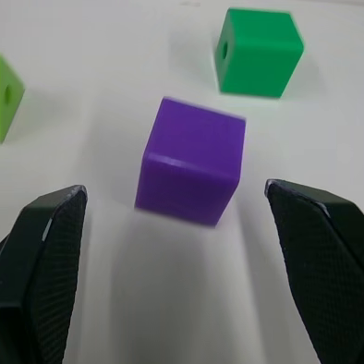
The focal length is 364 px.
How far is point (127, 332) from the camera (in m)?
0.103
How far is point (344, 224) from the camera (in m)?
0.070
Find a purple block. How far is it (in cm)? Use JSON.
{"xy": [191, 161], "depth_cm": 11.1}
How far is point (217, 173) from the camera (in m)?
0.109
